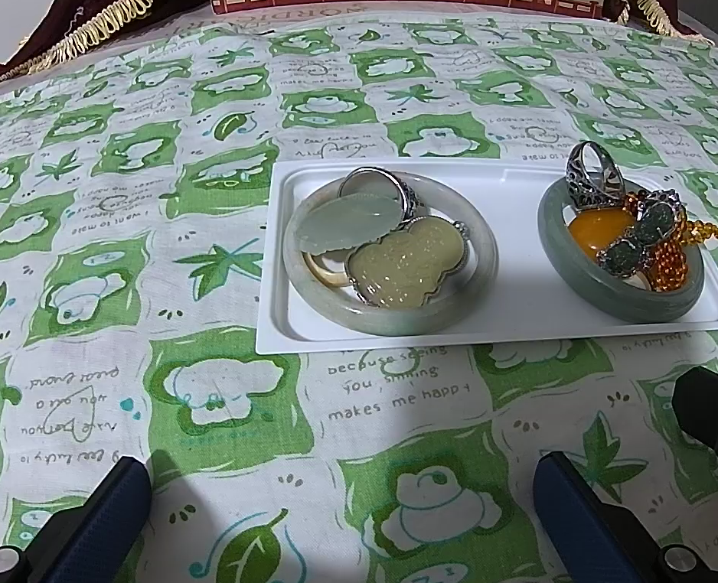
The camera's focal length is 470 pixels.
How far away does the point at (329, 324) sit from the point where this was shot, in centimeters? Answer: That's 13.8 cm.
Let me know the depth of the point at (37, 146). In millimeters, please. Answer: It's about 219 mm away.
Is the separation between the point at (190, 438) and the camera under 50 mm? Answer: No.
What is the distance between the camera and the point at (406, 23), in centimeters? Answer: That's 29.9 cm.
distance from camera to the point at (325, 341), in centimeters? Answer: Looks like 13.4 cm.
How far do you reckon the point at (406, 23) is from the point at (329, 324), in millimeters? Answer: roughly 263 mm
